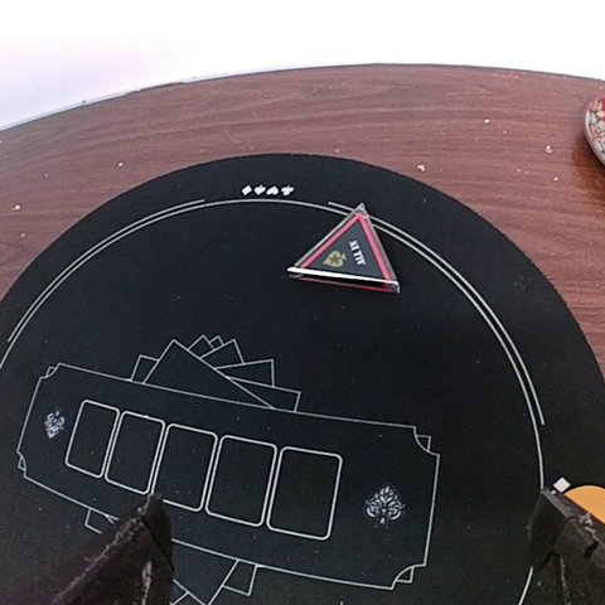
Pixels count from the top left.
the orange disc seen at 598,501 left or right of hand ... right
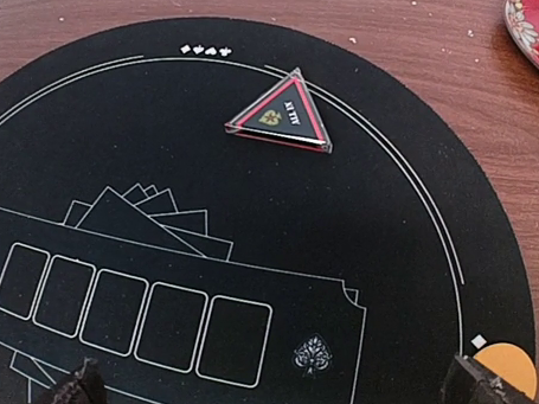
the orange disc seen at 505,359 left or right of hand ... right
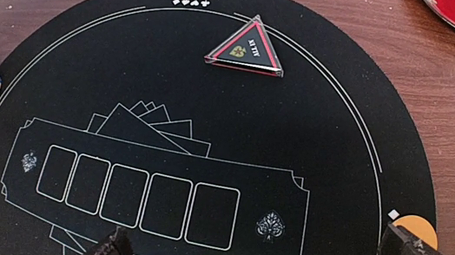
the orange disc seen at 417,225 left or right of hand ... right
